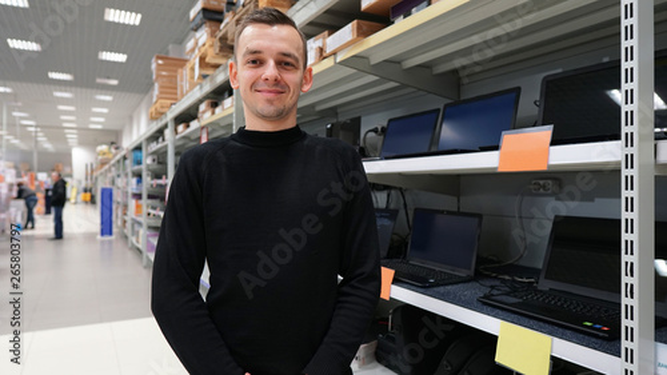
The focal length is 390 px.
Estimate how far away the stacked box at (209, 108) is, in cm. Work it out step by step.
Edges: (197, 115), (218, 103)
Physical size ≈ 18.0 cm
Size in pixels = √((218 − 197)² + (115 − 103)²) = 24 px
Distance = focal length × physical size / size in pixels = 390 × 18.0 / 24 = 292.5 cm
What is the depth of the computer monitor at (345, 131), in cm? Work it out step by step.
Edges: (325, 131), (360, 131)
Physical size ≈ 21.3 cm
Size in pixels = 360 − 325 = 35 px
Distance = focal length × physical size / size in pixels = 390 × 21.3 / 35 = 237.3 cm
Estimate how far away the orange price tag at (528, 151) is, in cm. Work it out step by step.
Edges: (499, 147), (549, 147)
Physical size ≈ 11.9 cm
Size in pixels = 549 − 499 = 50 px
Distance = focal length × physical size / size in pixels = 390 × 11.9 / 50 = 92.8 cm
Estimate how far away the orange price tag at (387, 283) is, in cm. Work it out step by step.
Edges: (388, 267), (382, 299)
Physical size ≈ 11.5 cm
Size in pixels = √((388 − 382)² + (299 − 267)²) = 33 px
Distance = focal length × physical size / size in pixels = 390 × 11.5 / 33 = 135.9 cm
